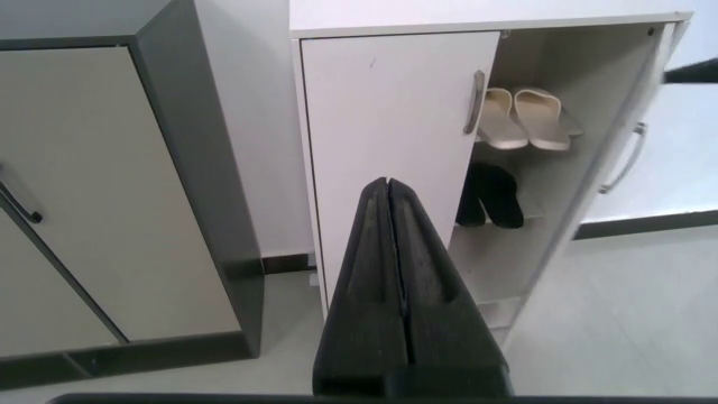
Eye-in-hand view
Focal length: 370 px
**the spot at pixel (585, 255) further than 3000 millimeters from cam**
No

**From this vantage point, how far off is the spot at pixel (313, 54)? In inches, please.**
Around 17.7 inches

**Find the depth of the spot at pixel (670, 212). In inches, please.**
Around 51.5 inches

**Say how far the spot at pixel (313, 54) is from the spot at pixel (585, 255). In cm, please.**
Around 114.6 centimeters

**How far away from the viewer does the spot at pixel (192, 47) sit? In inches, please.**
Around 24.6 inches

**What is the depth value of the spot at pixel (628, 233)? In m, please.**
Around 1.268 meters

